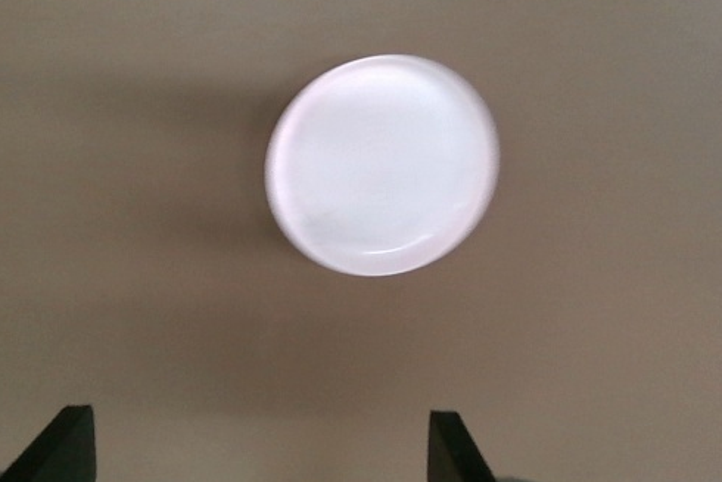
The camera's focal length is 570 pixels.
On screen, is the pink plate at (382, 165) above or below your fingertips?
above

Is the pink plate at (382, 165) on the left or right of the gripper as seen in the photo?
right

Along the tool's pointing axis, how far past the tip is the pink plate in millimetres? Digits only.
329

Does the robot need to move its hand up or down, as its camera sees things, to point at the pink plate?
up

